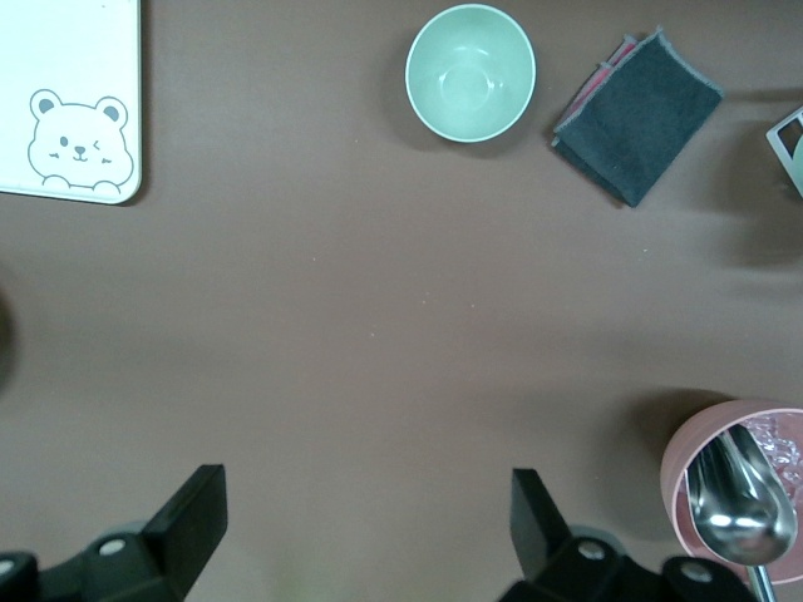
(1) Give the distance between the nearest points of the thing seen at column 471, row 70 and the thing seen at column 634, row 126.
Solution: 42mm
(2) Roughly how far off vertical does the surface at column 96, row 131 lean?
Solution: 89°
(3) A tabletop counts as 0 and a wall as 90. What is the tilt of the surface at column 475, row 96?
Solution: 6°
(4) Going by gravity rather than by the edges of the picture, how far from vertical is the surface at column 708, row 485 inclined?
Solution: 76°
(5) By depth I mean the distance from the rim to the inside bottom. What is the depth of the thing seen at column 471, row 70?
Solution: 36mm
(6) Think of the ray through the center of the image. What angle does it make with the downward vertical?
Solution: 12°
